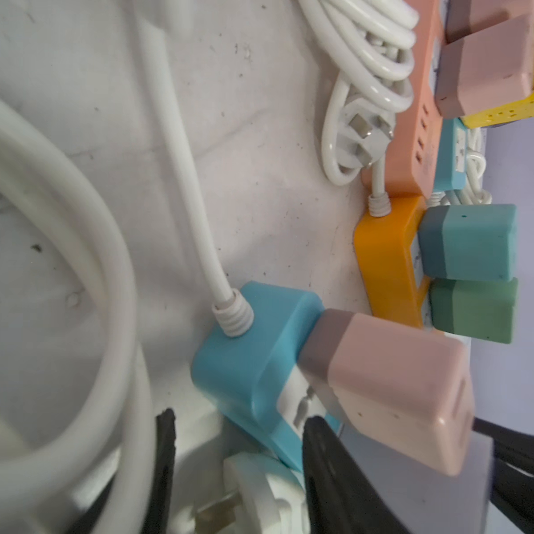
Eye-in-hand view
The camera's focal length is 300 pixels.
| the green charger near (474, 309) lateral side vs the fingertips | Right. |
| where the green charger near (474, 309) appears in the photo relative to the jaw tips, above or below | Above. |
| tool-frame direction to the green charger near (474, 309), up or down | Down. |
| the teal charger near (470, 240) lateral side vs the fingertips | Right. |
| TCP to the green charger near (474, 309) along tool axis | 105 mm. |
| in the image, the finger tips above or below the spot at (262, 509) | Above. |
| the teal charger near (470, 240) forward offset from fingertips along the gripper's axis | 102 mm. |
